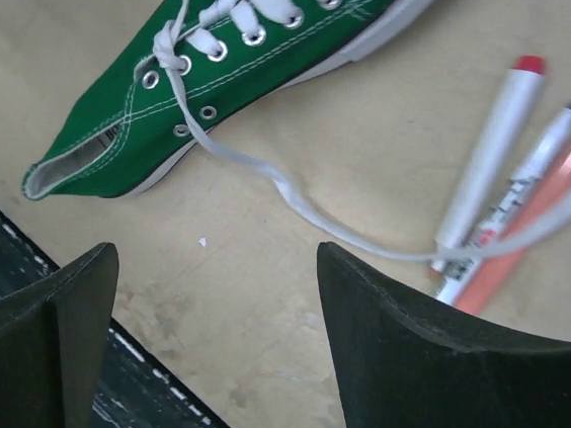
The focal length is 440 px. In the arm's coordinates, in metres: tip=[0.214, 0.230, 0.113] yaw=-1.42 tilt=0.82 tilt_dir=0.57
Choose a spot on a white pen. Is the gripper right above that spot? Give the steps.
White pen: at (529, 173)
Where the gripper would land: (295, 202)
Gap right in the picture ≈ 0.108 m
Gap up in the picture ≈ 0.021 m
Picture right, in the arm's axes = (cos(yaw), sin(yaw)) = (cos(-1.42), sin(-1.42)) = (0.150, -0.989)
Picture up, in the arm's axes = (-sin(yaw), cos(yaw)) = (0.989, 0.150)
Move = gap right * picture right + gap up * picture up = 0.108 * (0.150, -0.989) + 0.021 * (0.989, 0.150) = (0.037, -0.104) m
Goal = tip + move = (0.214, 0.230) + (0.037, -0.104) = (0.251, 0.126) m
Length of the move = sqrt(0.037^2 + (-0.104)^2) = 0.110 m
Lined up (within 0.02 m)? 0.110 >= 0.02, so no
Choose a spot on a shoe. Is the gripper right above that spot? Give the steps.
Shoe: at (286, 16)
Where the gripper would land: (295, 202)
Gap right in the picture ≈ 0.007 m (measured parallel to the ground, though from here the point appears left of the landing spot)
Gap up in the picture ≈ 0.087 m
Picture right, in the arm's axes = (cos(yaw), sin(yaw)) = (cos(-1.42), sin(-1.42)) = (0.150, -0.989)
Picture up, in the arm's axes = (-sin(yaw), cos(yaw)) = (0.989, 0.150)
Move = gap right * picture right + gap up * picture up = 0.007 * (0.150, -0.989) + 0.087 * (0.989, 0.150) = (0.087, 0.006) m
Goal = tip + move = (0.214, 0.230) + (0.087, 0.006) = (0.301, 0.236) m
Length of the move = sqrt(0.087^2 + 0.006^2) = 0.087 m
Lined up (within 0.02 m)? 0.087 >= 0.02, so no
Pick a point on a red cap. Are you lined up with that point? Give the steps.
Red cap: at (529, 62)
Where the gripper would land: (295, 202)
Gap right in the picture ≈ 0.104 m
Gap up in the picture ≈ 0.069 m
Picture right, in the arm's axes = (cos(yaw), sin(yaw)) = (cos(-1.42), sin(-1.42)) = (0.150, -0.989)
Picture up, in the arm's axes = (-sin(yaw), cos(yaw)) = (0.989, 0.150)
Move = gap right * picture right + gap up * picture up = 0.104 * (0.150, -0.989) + 0.069 * (0.989, 0.150) = (0.084, -0.093) m
Goal = tip + move = (0.214, 0.230) + (0.084, -0.093) = (0.298, 0.137) m
Length of the move = sqrt(0.084^2 + (-0.093)^2) = 0.125 m
Lined up (within 0.02 m)? 0.125 >= 0.02, so no
